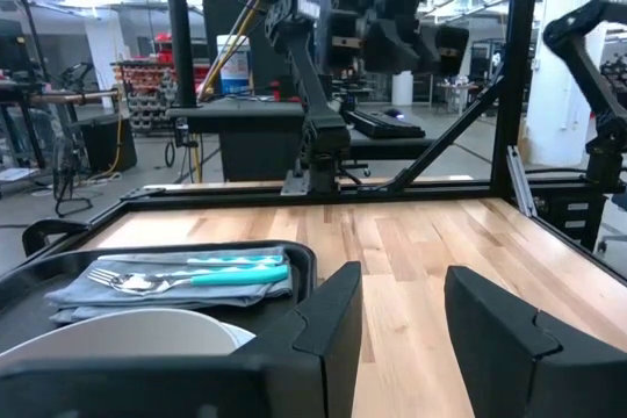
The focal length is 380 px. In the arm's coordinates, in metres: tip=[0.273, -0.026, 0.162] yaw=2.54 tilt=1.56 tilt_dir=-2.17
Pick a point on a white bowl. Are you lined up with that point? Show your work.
White bowl: at (153, 331)
Spot straight below the gripper: below the image
Offset right in the image ≈ -0.172 m
Offset up in the image ≈ 0.134 m
Image right, in the arm's axes = (cos(yaw), sin(yaw)) = (cos(2.54), sin(2.54)) = (-0.824, 0.566)
Image up, in the arm's axes = (-sin(yaw), cos(yaw)) = (-0.566, -0.824)
Move = offset right × image right + offset up × image up = -0.172 × (-0.824, 0.566) + 0.134 × (-0.566, -0.824) = (0.066, -0.208) m
New position = tip + move = (0.273, -0.026) + (0.066, -0.208) = (0.339, -0.234) m
Distance to move = √(0.066² + (-0.208)²) = 0.218 m
Lined up (within 0.02 m)? 0.218 ≥ 0.02, so no
